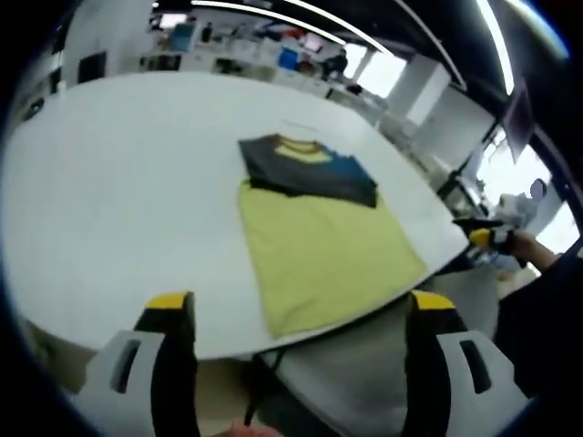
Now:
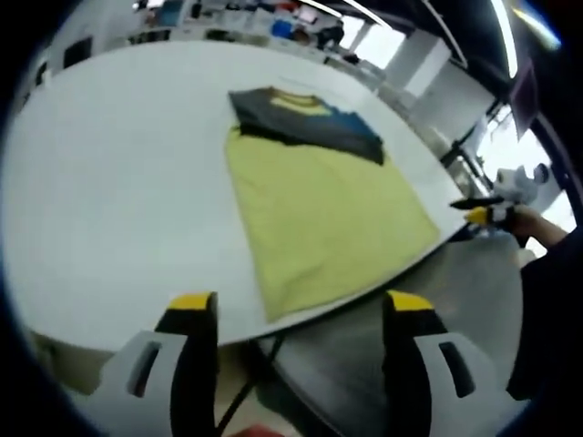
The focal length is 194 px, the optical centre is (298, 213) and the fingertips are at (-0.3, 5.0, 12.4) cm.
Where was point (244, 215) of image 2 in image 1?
[254, 261]
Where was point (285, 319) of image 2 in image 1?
[284, 338]
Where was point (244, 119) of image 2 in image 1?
[253, 174]
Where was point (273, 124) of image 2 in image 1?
[278, 176]
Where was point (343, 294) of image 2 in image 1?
[332, 321]
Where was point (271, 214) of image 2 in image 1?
[274, 259]
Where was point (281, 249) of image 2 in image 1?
[282, 287]
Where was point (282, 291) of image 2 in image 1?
[282, 318]
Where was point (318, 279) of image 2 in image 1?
[311, 311]
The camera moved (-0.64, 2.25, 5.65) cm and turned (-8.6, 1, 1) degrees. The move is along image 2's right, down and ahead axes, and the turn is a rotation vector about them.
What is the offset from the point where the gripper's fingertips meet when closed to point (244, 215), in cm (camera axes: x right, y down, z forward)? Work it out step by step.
Match in image 1: (254, 261)
Lens distortion: too large to triangulate
Depth by eye ≈ 18.8 cm
Right of the camera ≈ -5.4 cm
Down from the camera ≈ 0.2 cm
Offset = (right, down, depth) - fingertips = (-5.4, 0.2, 18.8) - (-0.3, 5.0, 12.4) = (-5.1, -4.8, 6.4) cm
Is that point where the fingertips would close? no
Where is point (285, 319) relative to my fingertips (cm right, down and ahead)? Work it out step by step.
Match in image 1: (284, 338)
Lens distortion: too large to triangulate
Depth by eye ≈ 14.9 cm
Right of the camera ≈ -1.1 cm
Down from the camera ≈ 9.1 cm
Offset = (right, down, depth) - fingertips = (-1.1, 9.1, 14.9) - (-0.3, 5.0, 12.4) = (-0.8, 4.1, 2.5) cm
Is that point where the fingertips would close? no
